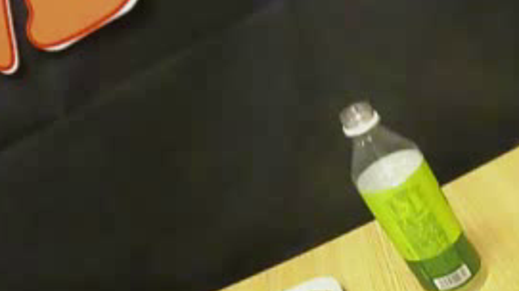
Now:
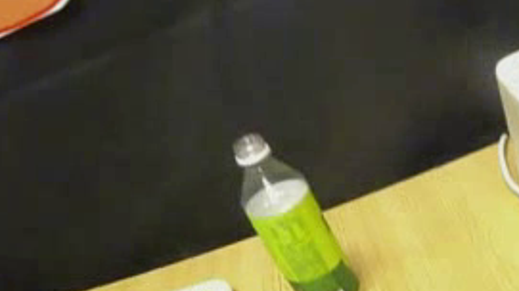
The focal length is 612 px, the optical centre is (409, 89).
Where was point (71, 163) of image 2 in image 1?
[153, 170]
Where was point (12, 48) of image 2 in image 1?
[80, 57]
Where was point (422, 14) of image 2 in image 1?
out of view
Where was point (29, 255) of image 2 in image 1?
[113, 273]
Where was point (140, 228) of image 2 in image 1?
[231, 233]
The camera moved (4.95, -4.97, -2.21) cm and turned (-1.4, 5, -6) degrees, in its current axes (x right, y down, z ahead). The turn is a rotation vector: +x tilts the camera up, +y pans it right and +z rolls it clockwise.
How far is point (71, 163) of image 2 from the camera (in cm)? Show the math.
Same point in image 1: (153, 170)
Lens distortion: too large to triangulate
Estimated depth ≈ 70.3 cm
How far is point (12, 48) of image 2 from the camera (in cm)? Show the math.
Same point in image 1: (80, 57)
Lens distortion: too large to triangulate
Estimated depth ≈ 63.6 cm
